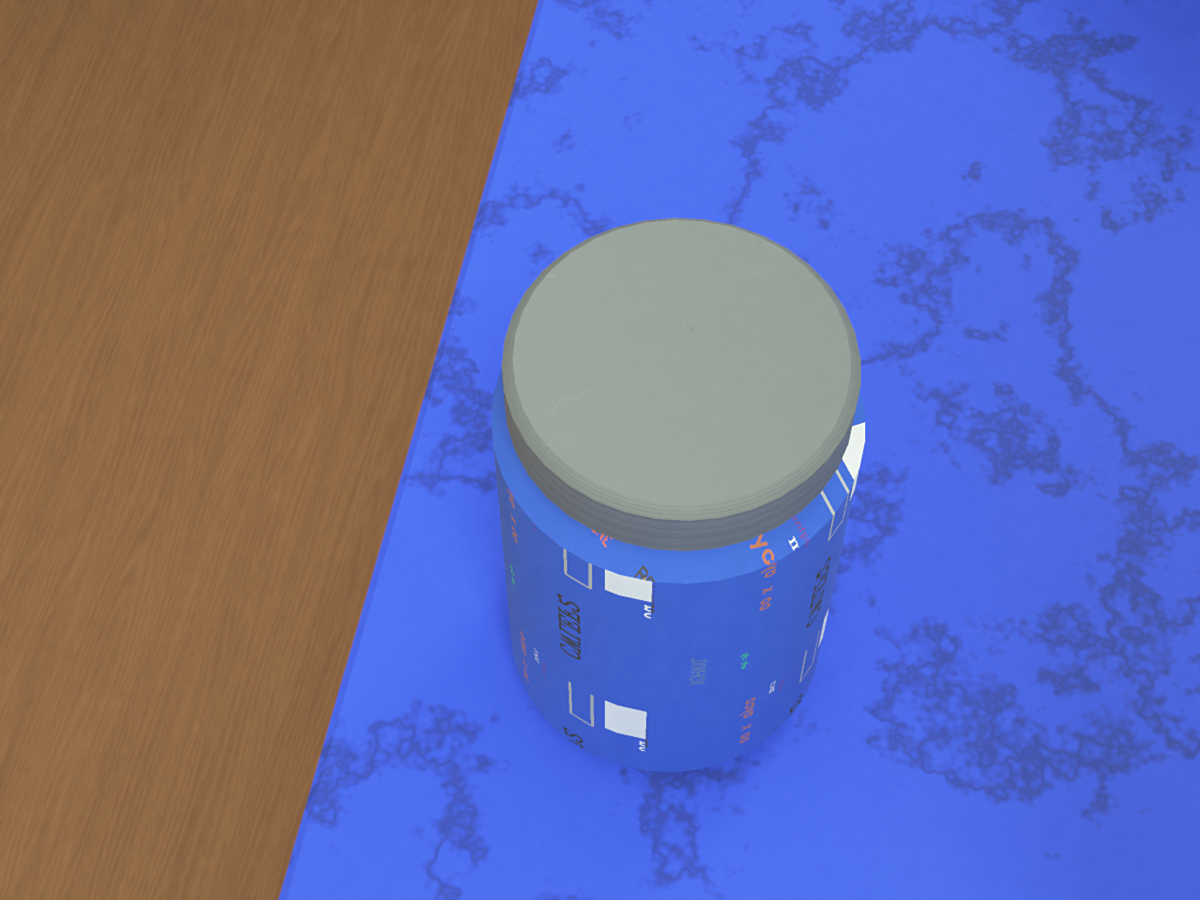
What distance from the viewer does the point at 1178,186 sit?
1.691 ft

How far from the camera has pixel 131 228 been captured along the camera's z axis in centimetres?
168.0

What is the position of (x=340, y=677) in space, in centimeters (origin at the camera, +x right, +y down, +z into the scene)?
(-18.8, 16.5, 147.7)

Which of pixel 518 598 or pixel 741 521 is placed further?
pixel 518 598

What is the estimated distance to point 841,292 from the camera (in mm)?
499

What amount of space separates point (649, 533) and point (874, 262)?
0.591ft

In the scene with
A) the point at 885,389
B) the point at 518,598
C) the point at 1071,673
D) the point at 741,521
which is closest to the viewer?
the point at 741,521

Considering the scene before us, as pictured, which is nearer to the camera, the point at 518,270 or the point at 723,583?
the point at 723,583

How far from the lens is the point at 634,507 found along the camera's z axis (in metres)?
0.340

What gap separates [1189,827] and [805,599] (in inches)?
4.36

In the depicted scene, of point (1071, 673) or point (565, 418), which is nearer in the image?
point (565, 418)

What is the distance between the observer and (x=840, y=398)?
349 millimetres

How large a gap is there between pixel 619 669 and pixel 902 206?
0.176 meters

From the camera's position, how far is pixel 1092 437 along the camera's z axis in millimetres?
478

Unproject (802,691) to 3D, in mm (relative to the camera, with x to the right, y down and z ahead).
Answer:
(43, 51, 433)

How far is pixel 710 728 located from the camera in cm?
41.2

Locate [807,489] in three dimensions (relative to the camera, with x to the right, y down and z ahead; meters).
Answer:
(0.035, 0.007, 0.347)

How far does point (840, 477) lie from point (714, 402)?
0.097ft

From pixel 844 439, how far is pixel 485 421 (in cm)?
14.8

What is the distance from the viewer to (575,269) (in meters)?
0.363

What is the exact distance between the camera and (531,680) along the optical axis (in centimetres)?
42.8

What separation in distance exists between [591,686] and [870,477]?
104 millimetres

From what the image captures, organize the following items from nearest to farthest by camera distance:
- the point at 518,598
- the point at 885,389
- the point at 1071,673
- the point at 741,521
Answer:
the point at 741,521 < the point at 518,598 < the point at 1071,673 < the point at 885,389
